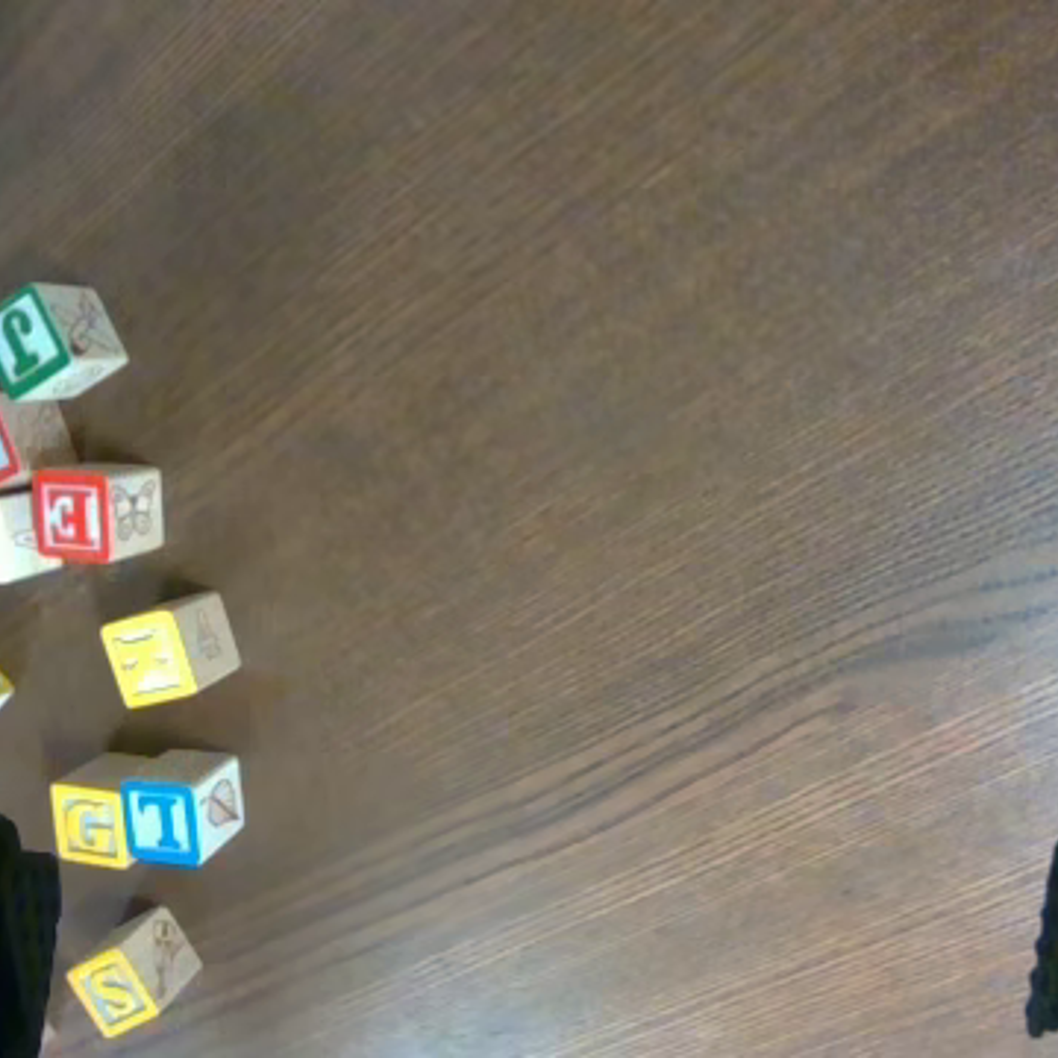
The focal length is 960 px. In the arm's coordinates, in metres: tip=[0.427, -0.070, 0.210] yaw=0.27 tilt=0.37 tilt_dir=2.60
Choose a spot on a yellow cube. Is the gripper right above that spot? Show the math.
Yellow cube: at (171, 648)
Going straight down, the gripper lands at: (682, 533)
Gap right in the picture ≈ -0.166 m
Gap up in the picture ≈ -0.043 m
Picture right, in the arm's axes = (cos(yaw), sin(yaw)) = (cos(0.27), sin(0.27)) = (0.964, 0.267)
Picture up, in the arm's axes = (-sin(yaw), cos(yaw)) = (-0.267, 0.964)
Move = gap right × picture right + gap up × picture up = -0.166 × (0.964, 0.267) + (-0.043) × (-0.267, 0.964) = (-0.149, -0.086) m
Goal = tip + move = (0.427, -0.070) + (-0.149, -0.086) = (0.278, -0.156) m
Length of the move = √((-0.149)² + (-0.086)²) = 0.172 m
Lined up (within 0.02 m)? 0.172 ≥ 0.02, so no
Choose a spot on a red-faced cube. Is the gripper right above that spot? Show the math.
Red-faced cube: at (101, 498)
Going straight down, the gripper lands at: (682, 533)
Gap right in the picture ≈ -0.190 m
Gap up in the picture ≈ 0.007 m
Picture right, in the arm's axes = (cos(yaw), sin(yaw)) = (cos(0.27), sin(0.27)) = (0.964, 0.267)
Picture up, in the arm's axes = (-sin(yaw), cos(yaw)) = (-0.267, 0.964)
Move = gap right × picture right + gap up × picture up = -0.190 × (0.964, 0.267) + 0.007 × (-0.267, 0.964) = (-0.185, -0.044) m
Goal = tip + move = (0.427, -0.070) + (-0.185, -0.044) = (0.242, -0.114) m
Length of the move = √((-0.185)² + (-0.044)²) = 0.190 m
Lined up (within 0.02 m)? 0.190 ≥ 0.02, so no
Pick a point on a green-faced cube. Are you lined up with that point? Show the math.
Green-faced cube: at (48, 336)
Going straight down, the gripper lands at: (682, 533)
Gap right in the picture ≈ -0.206 m
Gap up in the picture ≈ 0.060 m
Picture right, in the arm's axes = (cos(yaw), sin(yaw)) = (cos(0.27), sin(0.27)) = (0.964, 0.267)
Picture up, in the arm's axes = (-sin(yaw), cos(yaw)) = (-0.267, 0.964)
Move = gap right × picture right + gap up × picture up = -0.206 × (0.964, 0.267) + 0.060 × (-0.267, 0.964) = (-0.215, 0.003) m
Goal = tip + move = (0.427, -0.070) + (-0.215, 0.003) = (0.212, -0.067) m
Length of the move = √((-0.215)² + 0.003²) = 0.215 m
Lined up (within 0.02 m)? 0.215 ≥ 0.02, so no
